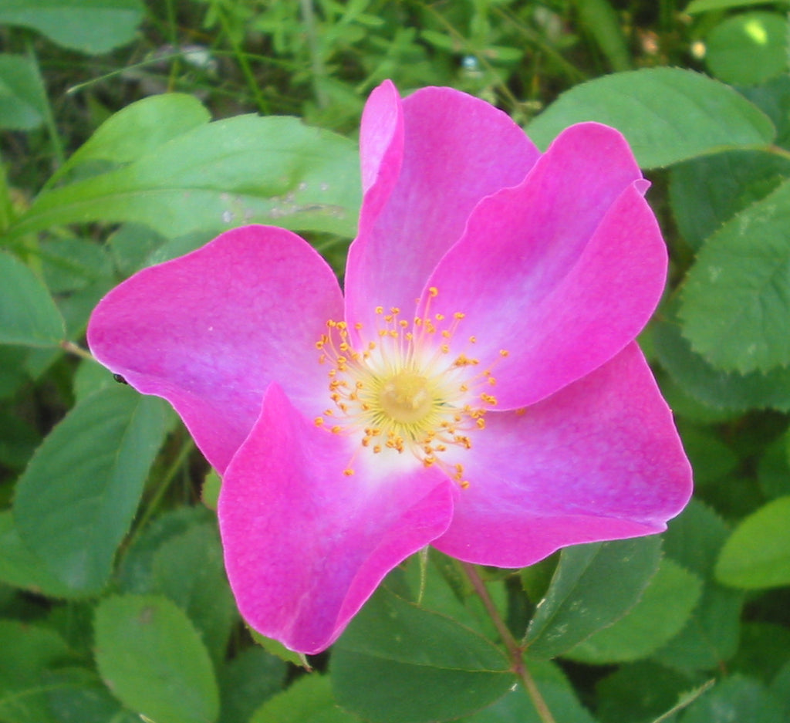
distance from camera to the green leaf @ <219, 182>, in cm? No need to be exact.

16 centimeters

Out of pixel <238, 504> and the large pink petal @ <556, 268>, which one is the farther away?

The large pink petal @ <556, 268>

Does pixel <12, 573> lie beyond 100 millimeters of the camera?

Yes

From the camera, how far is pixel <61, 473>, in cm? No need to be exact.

16 centimeters

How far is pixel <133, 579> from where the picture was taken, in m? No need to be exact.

0.19 meters

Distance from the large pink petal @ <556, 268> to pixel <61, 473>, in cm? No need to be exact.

7 centimeters

